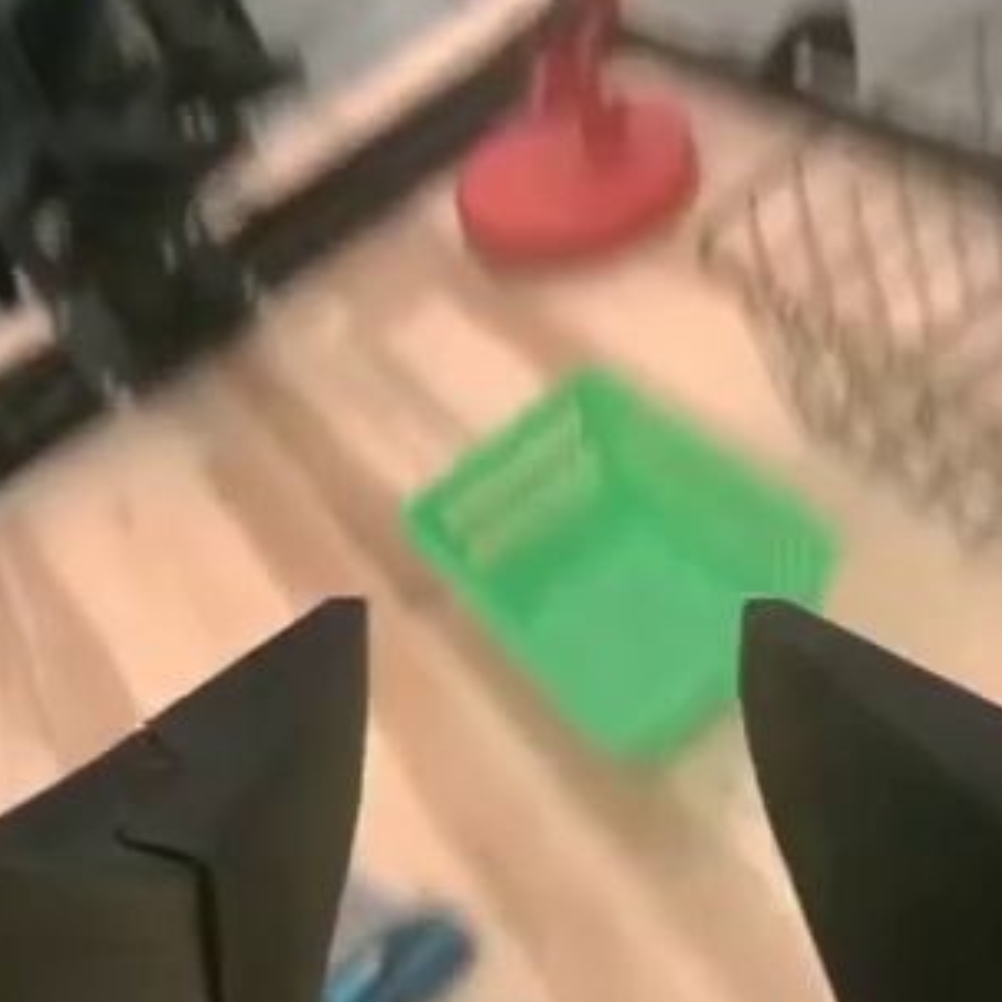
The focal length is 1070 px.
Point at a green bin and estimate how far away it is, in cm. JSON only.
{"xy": [620, 560], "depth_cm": 47.7}
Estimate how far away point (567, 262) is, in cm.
61.9
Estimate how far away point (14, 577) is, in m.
0.62
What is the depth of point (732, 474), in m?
0.42
